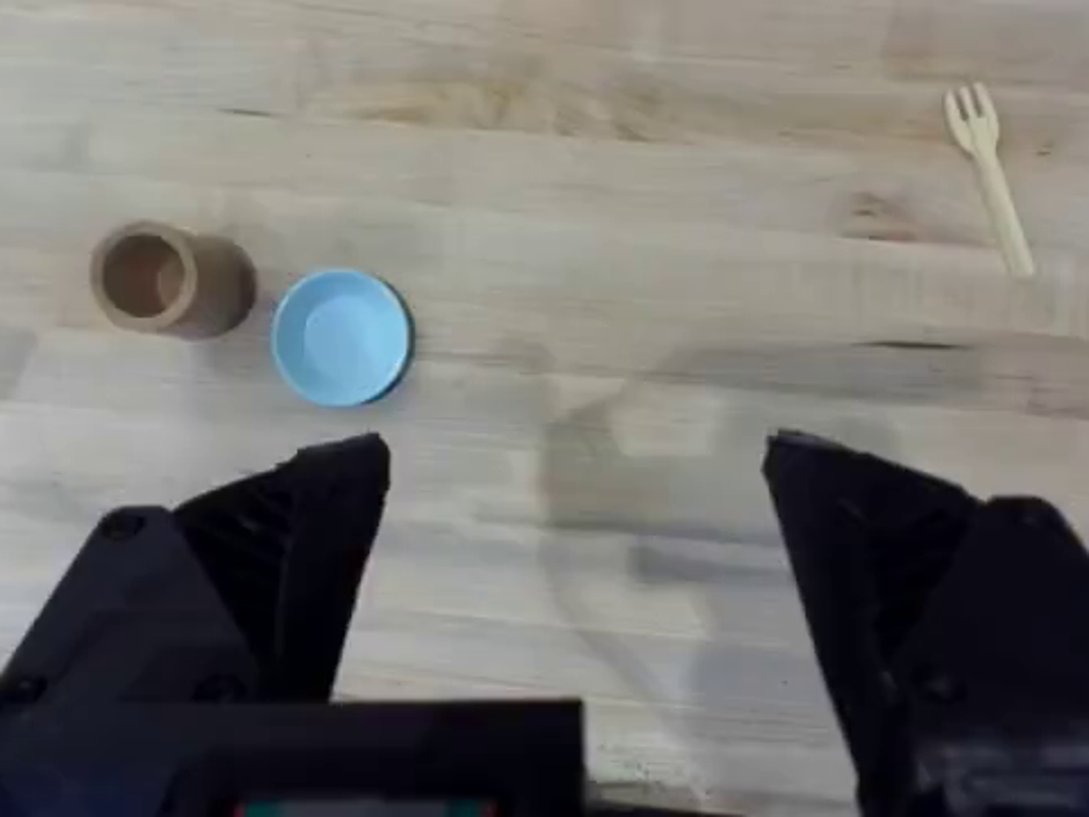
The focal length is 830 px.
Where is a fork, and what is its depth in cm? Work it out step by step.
Pixel: (972, 114)
Edge pixels: (961, 87), (1024, 276)
Size in the image = √((1024 − 961)² + (276 − 87)²) = 199 px
Real size ≈ 11.3 cm
Distance = focal length × real size / size in the image = 830 × 11.3 / 199 = 47.1 cm
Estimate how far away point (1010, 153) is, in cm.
47.0
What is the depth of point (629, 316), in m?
0.48
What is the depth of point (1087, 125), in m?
0.47
